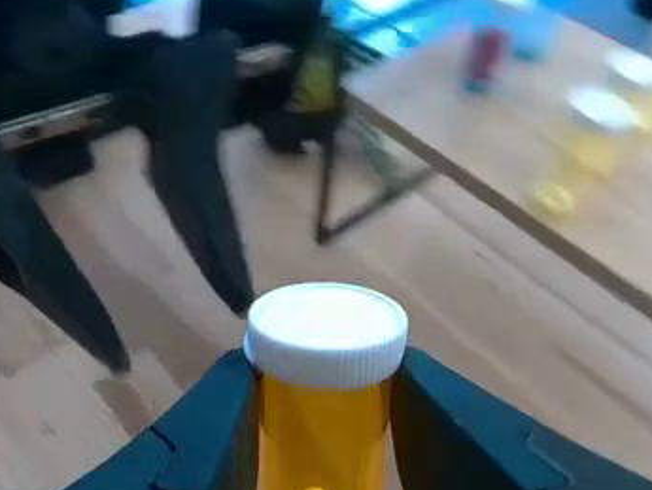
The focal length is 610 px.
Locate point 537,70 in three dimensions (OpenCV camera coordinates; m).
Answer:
(0.139, -0.115, 0.422)

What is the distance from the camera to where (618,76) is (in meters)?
0.31

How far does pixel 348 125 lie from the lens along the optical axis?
58.6 cm

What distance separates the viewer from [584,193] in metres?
0.34

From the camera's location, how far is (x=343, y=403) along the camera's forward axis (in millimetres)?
93

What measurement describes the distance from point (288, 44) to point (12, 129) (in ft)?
0.33

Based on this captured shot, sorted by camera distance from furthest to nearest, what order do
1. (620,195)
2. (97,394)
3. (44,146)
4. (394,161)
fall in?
(394,161) > (97,394) > (620,195) > (44,146)

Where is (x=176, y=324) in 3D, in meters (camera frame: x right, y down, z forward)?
(-0.108, 0.057, 0.431)

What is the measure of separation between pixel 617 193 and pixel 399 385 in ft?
0.96

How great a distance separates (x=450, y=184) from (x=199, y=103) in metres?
0.40

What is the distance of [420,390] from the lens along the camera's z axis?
0.09 metres

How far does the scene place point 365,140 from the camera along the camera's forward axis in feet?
1.88

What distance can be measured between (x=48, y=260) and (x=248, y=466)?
0.10 meters

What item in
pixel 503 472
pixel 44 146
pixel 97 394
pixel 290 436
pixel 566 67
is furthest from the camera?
pixel 566 67

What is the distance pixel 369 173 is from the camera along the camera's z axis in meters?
0.56

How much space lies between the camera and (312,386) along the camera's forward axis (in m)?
0.09

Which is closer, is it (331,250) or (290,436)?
(290,436)

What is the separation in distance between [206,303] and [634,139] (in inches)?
11.71

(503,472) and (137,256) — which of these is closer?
(503,472)

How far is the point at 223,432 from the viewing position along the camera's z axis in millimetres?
71

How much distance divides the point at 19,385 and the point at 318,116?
31.4 centimetres

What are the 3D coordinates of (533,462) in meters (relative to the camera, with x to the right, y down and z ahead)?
(0.022, 0.023, 0.066)

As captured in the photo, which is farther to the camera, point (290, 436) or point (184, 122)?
point (184, 122)
